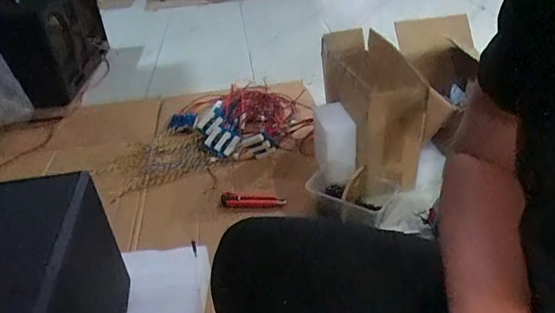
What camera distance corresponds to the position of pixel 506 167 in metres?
0.384

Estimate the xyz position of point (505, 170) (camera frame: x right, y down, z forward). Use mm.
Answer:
(210, 13, 385)

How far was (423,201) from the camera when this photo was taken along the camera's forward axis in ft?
3.295

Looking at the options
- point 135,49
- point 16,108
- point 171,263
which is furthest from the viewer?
point 135,49

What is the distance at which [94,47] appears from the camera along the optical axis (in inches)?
66.33

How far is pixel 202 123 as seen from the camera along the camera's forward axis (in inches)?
47.72

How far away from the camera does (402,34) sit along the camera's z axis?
3.989 ft

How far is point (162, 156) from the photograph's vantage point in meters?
1.123

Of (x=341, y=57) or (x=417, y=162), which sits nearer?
(x=417, y=162)

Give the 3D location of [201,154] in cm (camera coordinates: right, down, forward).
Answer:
(-20.2, -0.6, 111.5)

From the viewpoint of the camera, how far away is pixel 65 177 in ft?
1.926

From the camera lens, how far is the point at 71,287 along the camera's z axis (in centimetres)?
61.5

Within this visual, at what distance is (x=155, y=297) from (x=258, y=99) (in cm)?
71.2

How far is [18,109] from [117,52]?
56.8cm

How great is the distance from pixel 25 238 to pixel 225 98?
79.1cm

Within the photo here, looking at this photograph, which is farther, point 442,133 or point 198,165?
point 198,165

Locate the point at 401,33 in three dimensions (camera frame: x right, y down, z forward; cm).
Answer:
(36.1, -35.7, 121.8)

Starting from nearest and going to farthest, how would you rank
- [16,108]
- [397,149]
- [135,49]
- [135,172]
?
[397,149] → [135,172] → [16,108] → [135,49]

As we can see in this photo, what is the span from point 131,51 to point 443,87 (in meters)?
1.312

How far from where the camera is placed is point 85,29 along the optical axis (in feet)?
5.260

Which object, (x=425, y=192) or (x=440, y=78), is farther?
(x=440, y=78)

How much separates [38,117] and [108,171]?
1.357ft

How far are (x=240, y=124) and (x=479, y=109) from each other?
855mm
